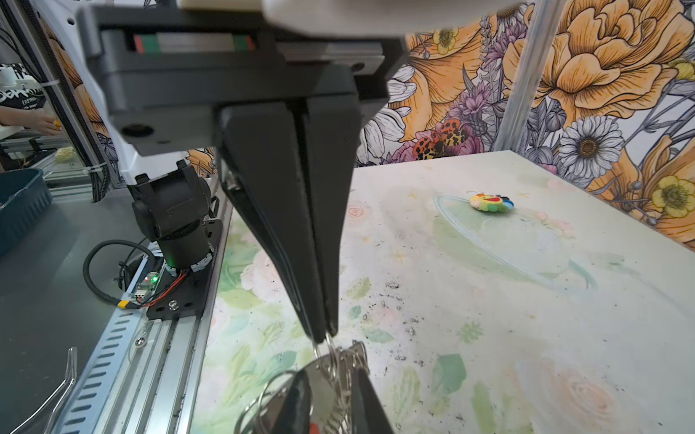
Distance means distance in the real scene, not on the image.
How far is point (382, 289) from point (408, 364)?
0.338ft

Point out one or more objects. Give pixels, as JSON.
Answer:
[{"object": "keyring", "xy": [323, 386]}]

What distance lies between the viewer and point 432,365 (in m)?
0.308

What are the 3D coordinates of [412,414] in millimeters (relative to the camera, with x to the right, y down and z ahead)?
(61, 175, 269)

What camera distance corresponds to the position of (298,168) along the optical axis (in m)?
0.089

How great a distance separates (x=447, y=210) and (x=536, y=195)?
0.644 ft

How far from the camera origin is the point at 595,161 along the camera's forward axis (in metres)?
0.625

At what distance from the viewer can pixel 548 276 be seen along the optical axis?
1.363 ft

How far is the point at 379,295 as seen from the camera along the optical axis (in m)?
0.383

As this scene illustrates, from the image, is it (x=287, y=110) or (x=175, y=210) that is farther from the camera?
(x=175, y=210)

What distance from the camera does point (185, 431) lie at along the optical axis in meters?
0.252

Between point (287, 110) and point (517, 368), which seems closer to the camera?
point (287, 110)

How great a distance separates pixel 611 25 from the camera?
1.884 ft

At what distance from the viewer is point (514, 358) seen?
317mm

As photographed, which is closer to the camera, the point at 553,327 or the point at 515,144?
the point at 553,327

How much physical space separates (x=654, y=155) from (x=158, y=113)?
74.3 cm

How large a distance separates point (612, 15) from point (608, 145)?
0.726ft

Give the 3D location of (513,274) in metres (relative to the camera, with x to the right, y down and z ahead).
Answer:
(0.234, 0.078, 0.417)
